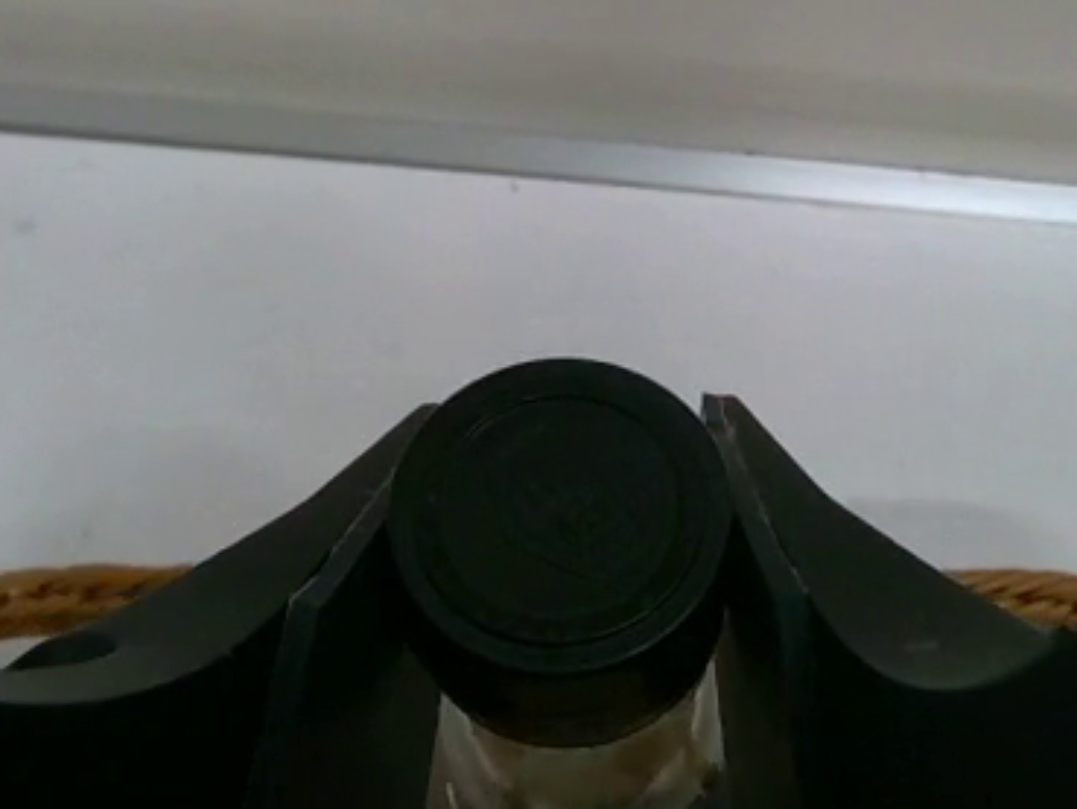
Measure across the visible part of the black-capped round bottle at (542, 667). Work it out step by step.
Real size ~ 2.6 cm
Endpoints: (431, 671), (711, 663)
Size in the image = sqrt((711 - 431)**2 + (671 - 663)**2) = 280 px
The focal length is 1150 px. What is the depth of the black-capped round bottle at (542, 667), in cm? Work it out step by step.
Depth = focal length * real size / size in the image = 1150 * 2.6 / 280 = 10.7 cm
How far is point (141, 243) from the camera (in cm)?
49.1
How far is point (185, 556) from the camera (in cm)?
43.0
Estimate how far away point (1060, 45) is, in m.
0.43
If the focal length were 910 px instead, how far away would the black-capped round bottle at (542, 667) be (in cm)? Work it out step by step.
Depth = focal length * real size / size in the image = 910 * 2.6 / 280 = 8.4 cm
